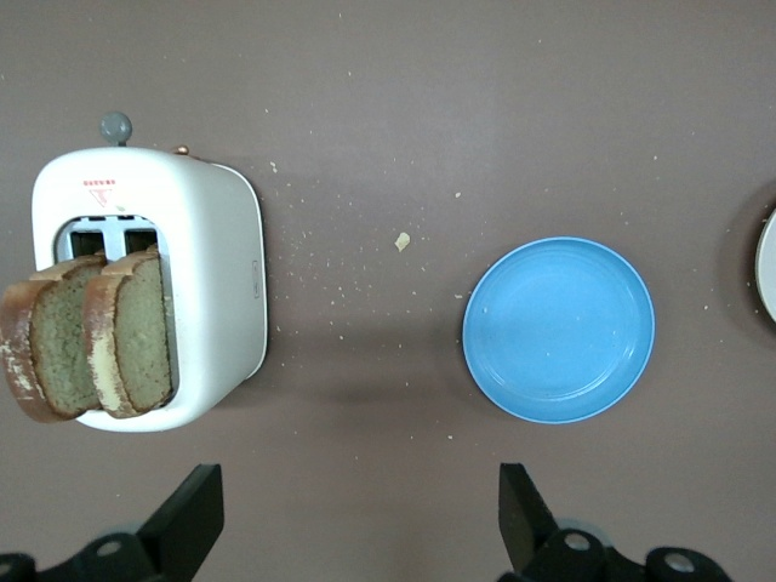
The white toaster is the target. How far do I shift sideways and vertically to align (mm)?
For the TCP to aim directly at the white toaster, the required in-plane correction is 188 millimeters to the left and 116 millimeters up.

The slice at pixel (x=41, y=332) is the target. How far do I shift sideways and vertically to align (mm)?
For the TCP to aim directly at the slice at pixel (x=41, y=332), the required in-plane correction is 209 millimeters to the left and 28 millimeters up.

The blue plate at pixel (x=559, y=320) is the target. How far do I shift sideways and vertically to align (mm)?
For the TCP to aim directly at the blue plate, the required in-plane correction is 189 millimeters to the right and 6 millimeters up.

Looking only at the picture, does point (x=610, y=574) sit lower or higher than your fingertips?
Point (x=610, y=574) is lower in the picture.

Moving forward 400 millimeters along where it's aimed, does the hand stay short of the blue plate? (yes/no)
No

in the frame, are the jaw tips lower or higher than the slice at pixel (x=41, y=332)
The jaw tips are lower in the frame.

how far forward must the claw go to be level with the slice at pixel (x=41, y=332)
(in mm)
The forward distance from the fingertips along the approach axis to the slice at pixel (x=41, y=332) is 130 millimeters.

